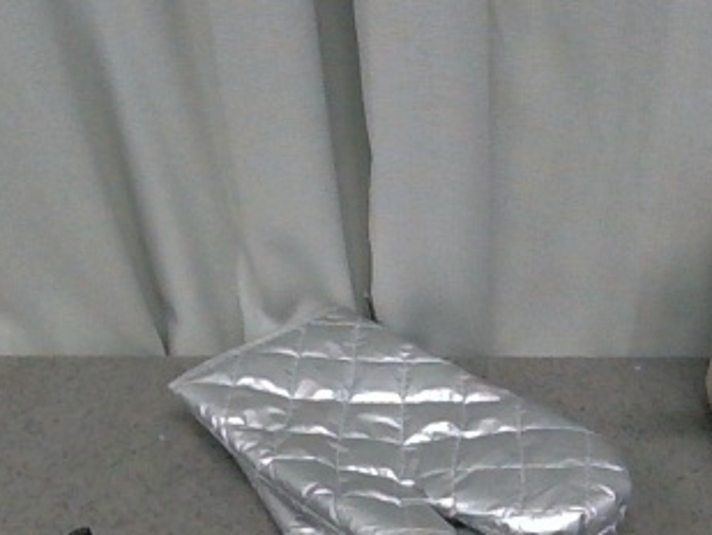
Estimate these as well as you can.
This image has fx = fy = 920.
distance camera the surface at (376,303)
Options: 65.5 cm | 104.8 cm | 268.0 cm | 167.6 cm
65.5 cm
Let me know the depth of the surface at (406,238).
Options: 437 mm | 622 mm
622 mm
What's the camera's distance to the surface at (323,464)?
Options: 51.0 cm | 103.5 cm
51.0 cm
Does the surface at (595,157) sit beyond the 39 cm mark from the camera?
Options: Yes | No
Yes
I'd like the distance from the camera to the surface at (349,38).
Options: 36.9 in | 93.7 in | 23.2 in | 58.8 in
23.2 in
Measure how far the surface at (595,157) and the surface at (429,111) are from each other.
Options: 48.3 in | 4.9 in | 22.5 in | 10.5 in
4.9 in
